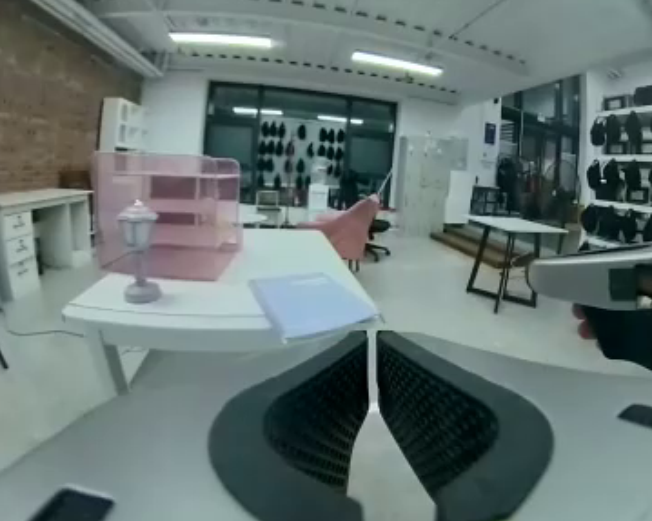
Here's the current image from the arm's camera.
The organizer at x=169, y=213 appears at a camera distance of 0.59 m.
The estimated distance from the organizer at x=169, y=213 to the notebook at x=313, y=302 is 0.38 m.
Relative to the camera, point x=220, y=127 sits at a depth of 4.39 m.
From where the picture was taken, the notebook at x=313, y=302 is about 0.57 m away.
Along the camera's viewing axis, point x=404, y=108 is 4.27 m out.
Point x=266, y=193 is at a depth of 4.70 m.
